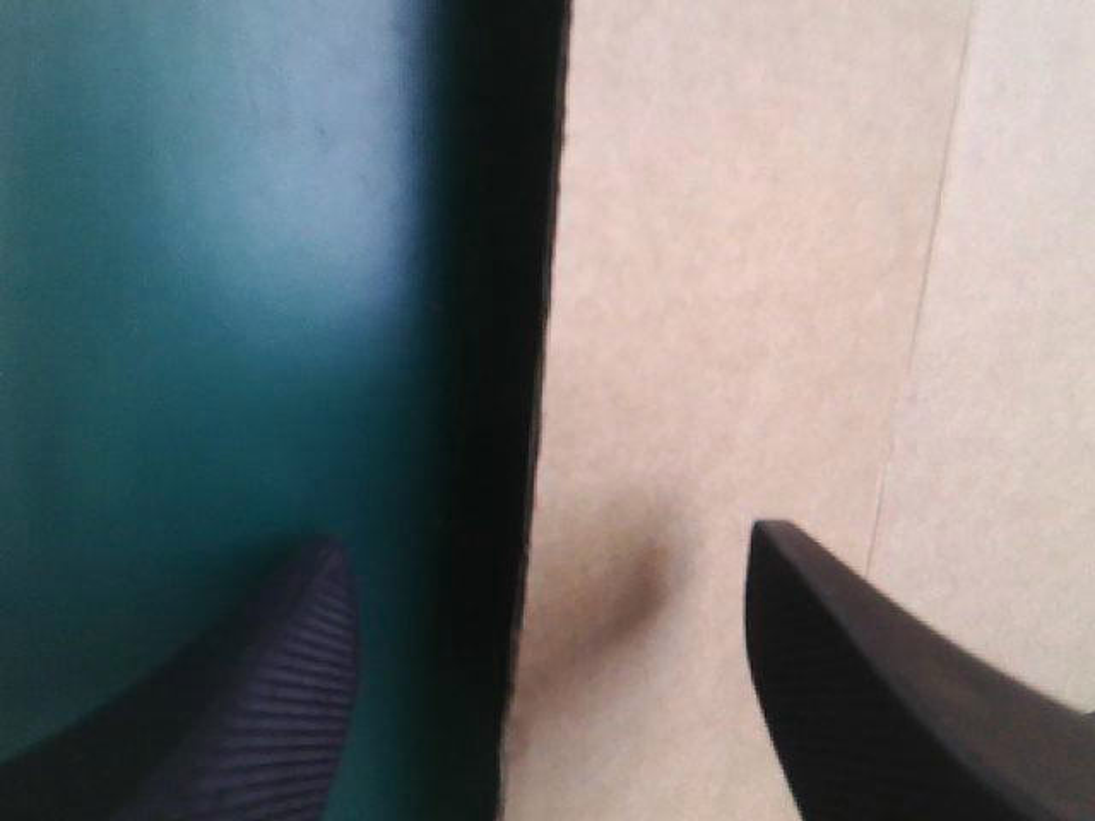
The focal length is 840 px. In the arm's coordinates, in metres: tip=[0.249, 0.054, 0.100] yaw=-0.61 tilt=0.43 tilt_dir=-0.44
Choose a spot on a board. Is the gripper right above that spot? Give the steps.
Board: pixel (736, 342)
Where the gripper would land: (539, 576)
Gap right in the image ≈ 0.040 m
Gap up in the image ≈ 0.029 m
Image right, in the arm's axes = (cos(yaw), sin(yaw)) = (cos(-0.61), sin(-0.61)) = (0.820, -0.573)
Image up, in the arm's axes = (-sin(yaw), cos(yaw)) = (0.573, 0.820)
Move = gap right × image right + gap up × image up = 0.040 × (0.820, -0.573) + 0.029 × (0.573, 0.820) = (0.049, 0.001) m
Target = tip + move = (0.249, 0.054) + (0.049, 0.001) = (0.298, 0.055) m
Length of the move = √(0.049² + 0.001²) = 0.049 m
Lined up (within 0.02 m)? 0.049 ≥ 0.02, so no
